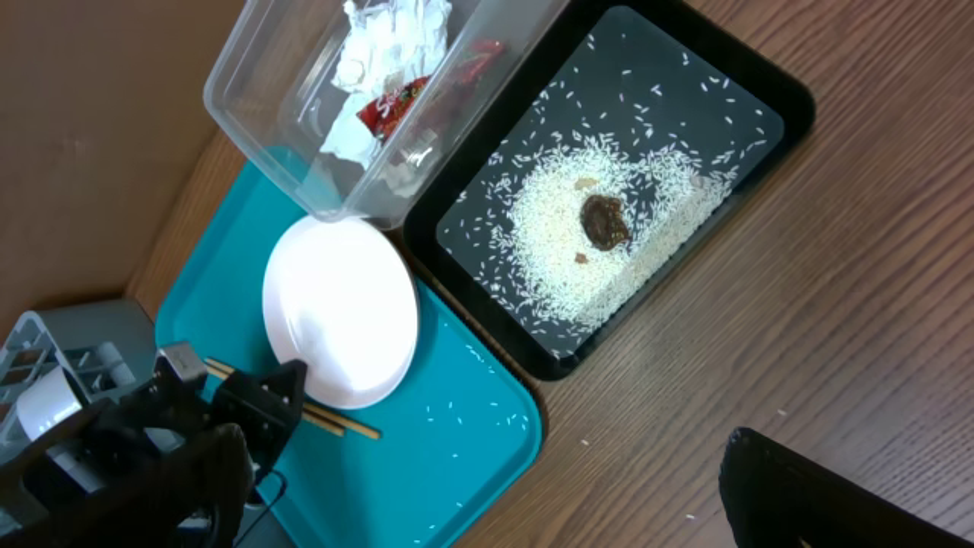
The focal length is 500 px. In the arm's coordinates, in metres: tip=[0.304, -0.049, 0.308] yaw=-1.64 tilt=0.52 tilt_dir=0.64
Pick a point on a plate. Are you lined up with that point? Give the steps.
Plate: pixel (340, 288)
Where the gripper would land: (625, 302)
Error right in the picture ≈ -0.271 m
Error up in the picture ≈ 0.002 m
Picture right, in the arm's axes = (cos(yaw), sin(yaw)) = (cos(-1.64), sin(-1.64)) = (-0.069, -0.998)
Picture up, in the arm's axes = (-sin(yaw), cos(yaw)) = (0.998, -0.069)
Move = error right * picture right + error up * picture up = -0.271 * (-0.069, -0.998) + 0.002 * (0.998, -0.069) = (0.021, 0.270) m
New position = tip + move = (0.304, -0.049) + (0.021, 0.270) = (0.325, 0.221) m
Distance to move = sqrt(0.021^2 + 0.270^2) = 0.271 m
Lined up (within 0.02 m)? 0.271 >= 0.02, so no
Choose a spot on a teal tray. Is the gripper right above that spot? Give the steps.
Teal tray: pixel (393, 492)
Where the gripper would land: (625, 302)
Error right in the picture ≈ -0.213 m
Error up in the picture ≈ -0.193 m
Picture right, in the arm's axes = (cos(yaw), sin(yaw)) = (cos(-1.64), sin(-1.64)) = (-0.069, -0.998)
Picture up, in the arm's axes = (-sin(yaw), cos(yaw)) = (0.998, -0.069)
Move = error right * picture right + error up * picture up = -0.213 * (-0.069, -0.998) + (-0.193) * (0.998, -0.069) = (-0.178, 0.226) m
New position = tip + move = (0.304, -0.049) + (-0.178, 0.226) = (0.126, 0.177) m
Distance to move = sqrt((-0.178)^2 + 0.226^2) = 0.288 m
Lined up (within 0.02 m)? 0.288 >= 0.02, so no
